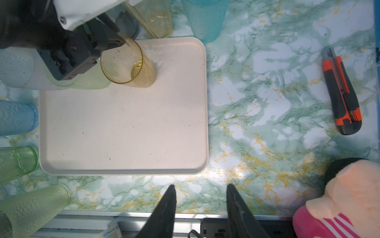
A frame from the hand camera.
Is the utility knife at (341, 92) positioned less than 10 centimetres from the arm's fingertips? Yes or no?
No.
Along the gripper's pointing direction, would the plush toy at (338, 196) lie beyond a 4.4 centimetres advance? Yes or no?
Yes.
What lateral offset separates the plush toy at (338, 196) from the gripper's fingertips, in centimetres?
Right: 22.9 centimetres.
